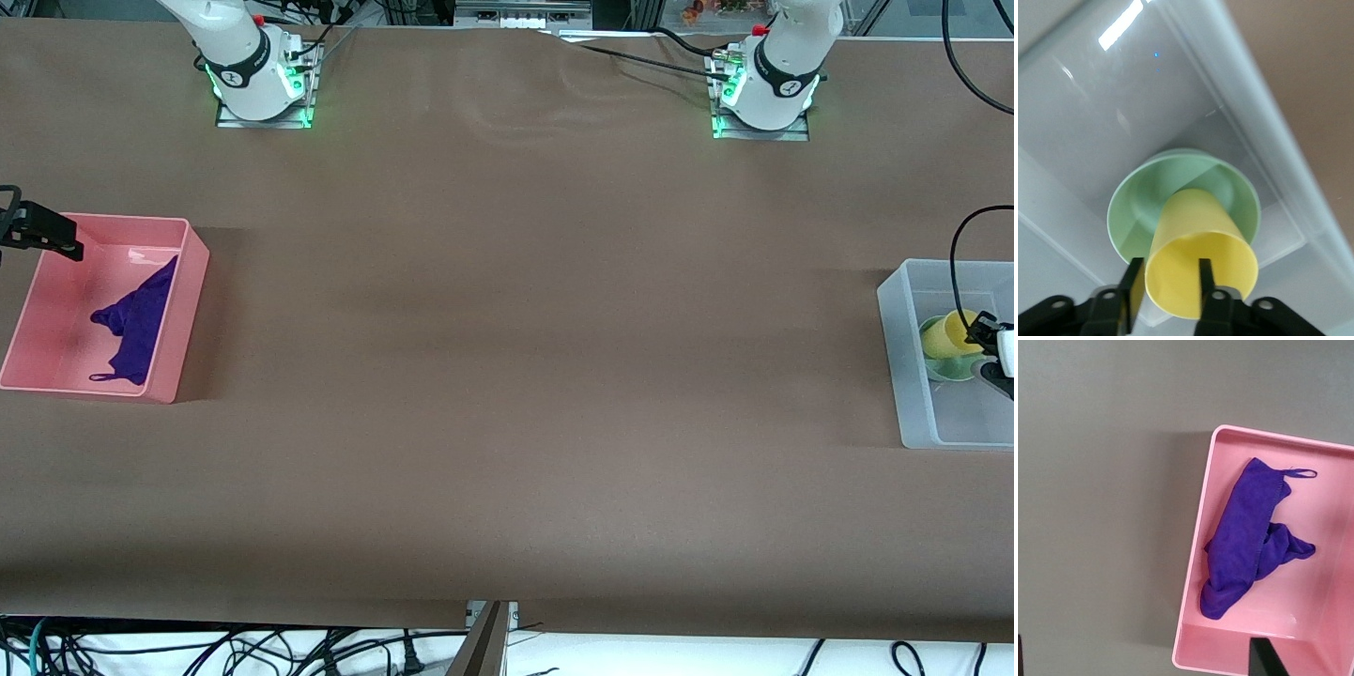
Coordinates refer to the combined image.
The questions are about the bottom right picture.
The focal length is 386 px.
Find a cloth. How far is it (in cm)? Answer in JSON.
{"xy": [1248, 538], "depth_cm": 52.9}
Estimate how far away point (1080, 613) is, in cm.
60.6
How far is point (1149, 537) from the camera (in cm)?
57.5
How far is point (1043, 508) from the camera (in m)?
0.567
